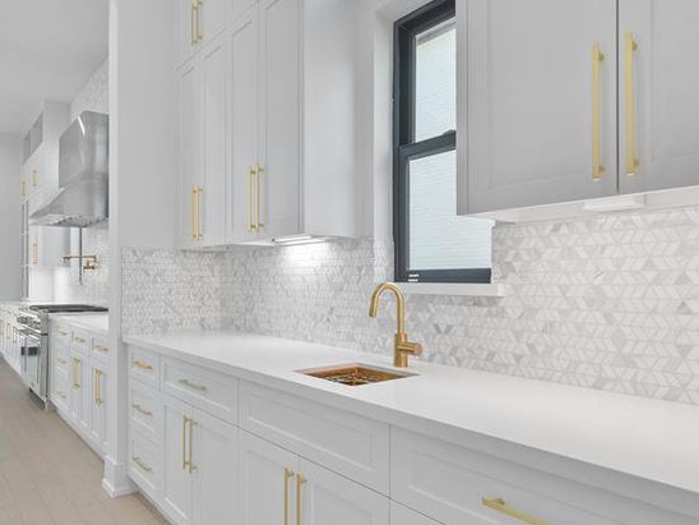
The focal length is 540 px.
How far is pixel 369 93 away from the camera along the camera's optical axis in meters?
2.29

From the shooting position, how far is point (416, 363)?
2046 mm

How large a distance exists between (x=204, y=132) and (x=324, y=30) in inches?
36.1

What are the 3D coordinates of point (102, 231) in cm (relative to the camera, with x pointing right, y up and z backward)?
(-246, 30, -509)

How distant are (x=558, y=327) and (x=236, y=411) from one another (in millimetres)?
1107

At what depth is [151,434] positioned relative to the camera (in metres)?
2.54

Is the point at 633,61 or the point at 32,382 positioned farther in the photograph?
the point at 32,382

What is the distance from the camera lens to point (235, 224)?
2.57 metres

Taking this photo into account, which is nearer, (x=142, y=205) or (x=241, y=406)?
(x=241, y=406)

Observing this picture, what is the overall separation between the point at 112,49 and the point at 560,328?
108 inches

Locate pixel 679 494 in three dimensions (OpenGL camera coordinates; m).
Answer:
(0.49, -0.35, -0.85)

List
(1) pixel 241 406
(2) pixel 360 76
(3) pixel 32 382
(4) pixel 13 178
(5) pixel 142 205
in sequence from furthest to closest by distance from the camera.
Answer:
(4) pixel 13 178 → (3) pixel 32 382 → (5) pixel 142 205 → (2) pixel 360 76 → (1) pixel 241 406

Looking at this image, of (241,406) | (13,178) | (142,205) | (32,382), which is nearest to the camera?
(241,406)

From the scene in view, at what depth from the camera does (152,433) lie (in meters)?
2.52

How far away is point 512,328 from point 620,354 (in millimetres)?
336

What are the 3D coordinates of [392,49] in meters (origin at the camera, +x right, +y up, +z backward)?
(0.17, 0.90, -2.33)

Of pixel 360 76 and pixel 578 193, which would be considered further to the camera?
pixel 360 76

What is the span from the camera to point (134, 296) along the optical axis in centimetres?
289

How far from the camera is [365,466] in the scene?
1.39 m

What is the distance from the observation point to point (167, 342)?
2498 mm

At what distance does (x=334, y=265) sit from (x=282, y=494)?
1102mm

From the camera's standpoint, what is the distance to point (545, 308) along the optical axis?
1.71 m

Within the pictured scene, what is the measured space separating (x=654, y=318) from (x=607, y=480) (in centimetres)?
69
